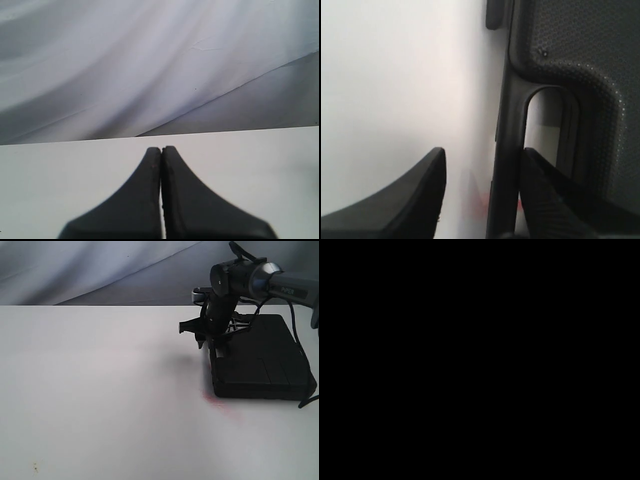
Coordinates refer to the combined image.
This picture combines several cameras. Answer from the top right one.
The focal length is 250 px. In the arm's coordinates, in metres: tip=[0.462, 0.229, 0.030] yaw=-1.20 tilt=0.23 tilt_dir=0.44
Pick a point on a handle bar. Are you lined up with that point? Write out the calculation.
Handle bar: at (510, 150)
Spot straight below the gripper: (482, 152)
Offset right in the image ≈ 0.012 m
Offset up in the image ≈ 0.015 m
Image right, in the arm's axes = (cos(yaw), sin(yaw)) = (cos(-1.20), sin(-1.20)) = (0.362, -0.932)
Image up, in the arm's axes = (-sin(yaw), cos(yaw)) = (0.932, 0.362)
Move = offset right * image right + offset up * image up = 0.012 * (0.362, -0.932) + 0.015 * (0.932, 0.362) = (0.018, -0.006) m
Target = tip + move = (0.462, 0.229) + (0.018, -0.006) = (0.480, 0.223) m
Distance to move = sqrt(0.018^2 + (-0.006)^2) = 0.019 m
Lined up (within 0.02 m)? 0.019 < 0.02, so yes
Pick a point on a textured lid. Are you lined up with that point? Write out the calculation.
Textured lid: at (585, 55)
Spot straight below the gripper: (482, 152)
Offset right in the image ≈ 0.039 m
Offset up in the image ≈ 0.058 m
Image right, in the arm's axes = (cos(yaw), sin(yaw)) = (cos(-1.20), sin(-1.20)) = (0.362, -0.932)
Image up, in the arm's axes = (-sin(yaw), cos(yaw)) = (0.932, 0.362)
Move = offset right * image right + offset up * image up = 0.039 * (0.362, -0.932) + 0.058 * (0.932, 0.362) = (0.068, -0.015) m
Target = tip + move = (0.462, 0.229) + (0.068, -0.015) = (0.530, 0.214) m
Distance to move = sqrt(0.068^2 + (-0.015)^2) = 0.070 m
Lined up (within 0.02 m)? 0.070 >= 0.02, so no
